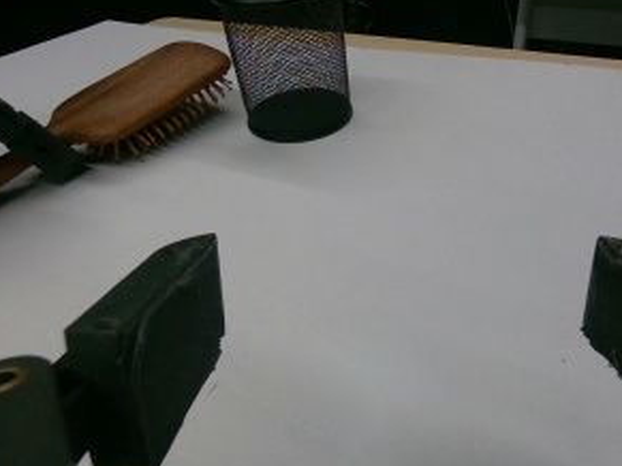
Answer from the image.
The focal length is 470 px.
**Question:** Looking at this photo, would you say point (300,261) is nearer to the camera than point (18,30)?
**Answer:** yes

**Question:** Point (614,110) and point (287,308): which is further from the camera?
**Answer:** It would be point (614,110).

**Question:** Need to know if point (400,172) is further from the camera than point (360,84).
**Answer:** no

**Question:** Where along the depth axis is point (37,293), counting from the camera?
**Answer:** It's 25 centimetres away.

**Question:** How far from point (287,308) is point (614,110)?
**Answer:** Best guess: 29 centimetres.

**Question:** Kindly provide the distance between point (400,172) and point (300,261).
**Answer:** Approximately 10 centimetres.

